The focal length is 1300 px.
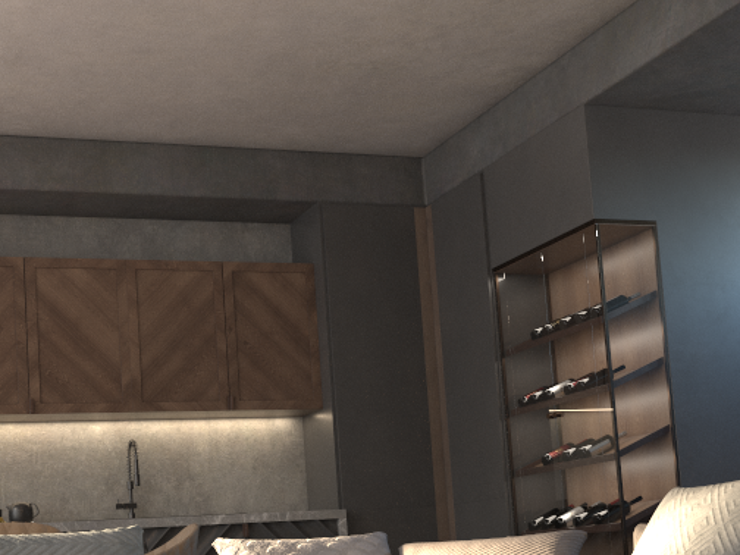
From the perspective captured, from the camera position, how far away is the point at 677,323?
6.34 metres

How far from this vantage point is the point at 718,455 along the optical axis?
20.6 feet

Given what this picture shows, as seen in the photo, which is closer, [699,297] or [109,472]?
[699,297]

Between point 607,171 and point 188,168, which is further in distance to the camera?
point 188,168

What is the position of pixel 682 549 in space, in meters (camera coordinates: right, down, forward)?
(0.60, 0.52, 2.48)

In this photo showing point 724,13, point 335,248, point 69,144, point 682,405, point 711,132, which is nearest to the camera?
point 724,13

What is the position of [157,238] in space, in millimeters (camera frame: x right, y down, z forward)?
(-1264, -231, 7726)

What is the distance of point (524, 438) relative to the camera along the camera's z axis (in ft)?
22.3

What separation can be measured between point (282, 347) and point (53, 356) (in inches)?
52.4

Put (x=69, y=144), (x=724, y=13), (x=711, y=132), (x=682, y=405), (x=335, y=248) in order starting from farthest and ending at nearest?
(x=335, y=248), (x=69, y=144), (x=711, y=132), (x=682, y=405), (x=724, y=13)

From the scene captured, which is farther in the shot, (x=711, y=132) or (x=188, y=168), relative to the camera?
(x=188, y=168)

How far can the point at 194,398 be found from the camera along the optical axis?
23.7 ft

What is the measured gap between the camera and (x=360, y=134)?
295 inches

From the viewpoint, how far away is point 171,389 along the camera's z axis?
7.18 m

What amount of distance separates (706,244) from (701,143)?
0.51 m

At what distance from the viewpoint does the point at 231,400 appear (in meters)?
7.29

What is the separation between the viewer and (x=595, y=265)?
628cm

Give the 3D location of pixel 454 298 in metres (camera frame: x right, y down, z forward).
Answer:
(0.48, 0.13, 7.52)

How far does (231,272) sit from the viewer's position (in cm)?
748

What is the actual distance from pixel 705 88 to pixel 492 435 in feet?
6.80

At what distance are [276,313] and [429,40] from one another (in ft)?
6.55

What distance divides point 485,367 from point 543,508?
91cm

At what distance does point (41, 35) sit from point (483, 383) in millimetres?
2978
